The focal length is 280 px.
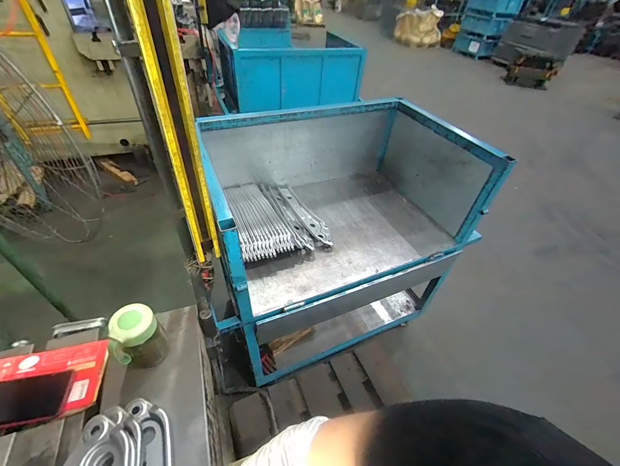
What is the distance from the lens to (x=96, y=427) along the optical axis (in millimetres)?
414

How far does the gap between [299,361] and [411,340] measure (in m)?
0.698

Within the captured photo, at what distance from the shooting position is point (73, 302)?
194.7 cm

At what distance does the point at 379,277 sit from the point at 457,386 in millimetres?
1001

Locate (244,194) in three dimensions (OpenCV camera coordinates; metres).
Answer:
(-0.296, -0.173, 1.261)

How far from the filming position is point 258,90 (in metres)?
2.188

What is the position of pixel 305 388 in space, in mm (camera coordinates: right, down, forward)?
(-22, 759, 1367)

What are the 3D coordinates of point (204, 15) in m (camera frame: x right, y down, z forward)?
(-0.797, -1.643, 2.121)

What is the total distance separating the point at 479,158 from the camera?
1079mm

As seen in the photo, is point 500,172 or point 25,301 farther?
point 25,301

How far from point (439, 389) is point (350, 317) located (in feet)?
2.087

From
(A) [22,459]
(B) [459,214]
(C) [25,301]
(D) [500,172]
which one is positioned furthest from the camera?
(C) [25,301]

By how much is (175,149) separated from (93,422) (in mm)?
434

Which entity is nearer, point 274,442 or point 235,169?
point 274,442

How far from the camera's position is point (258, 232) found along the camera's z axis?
1.055 metres

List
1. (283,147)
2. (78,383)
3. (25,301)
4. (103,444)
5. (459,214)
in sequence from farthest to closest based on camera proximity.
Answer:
(25,301) > (283,147) > (459,214) > (78,383) > (103,444)

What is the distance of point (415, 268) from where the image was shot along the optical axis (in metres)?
1.163

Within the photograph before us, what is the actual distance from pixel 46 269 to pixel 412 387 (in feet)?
7.943

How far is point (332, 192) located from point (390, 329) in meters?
0.868

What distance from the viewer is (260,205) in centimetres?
119.9

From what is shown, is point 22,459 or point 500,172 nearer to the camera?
point 22,459

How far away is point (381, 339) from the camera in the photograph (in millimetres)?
1592

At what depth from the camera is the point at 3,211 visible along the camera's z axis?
1.061 m
